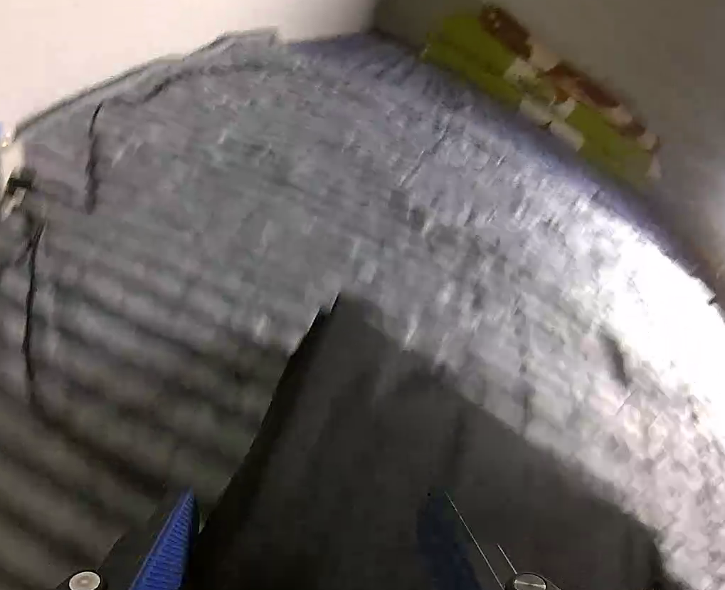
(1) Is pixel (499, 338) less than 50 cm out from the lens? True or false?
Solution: True.
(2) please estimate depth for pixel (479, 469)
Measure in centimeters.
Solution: Roughly 19.3 cm.
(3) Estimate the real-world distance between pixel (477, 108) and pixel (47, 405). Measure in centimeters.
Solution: Roughly 108.5 cm.
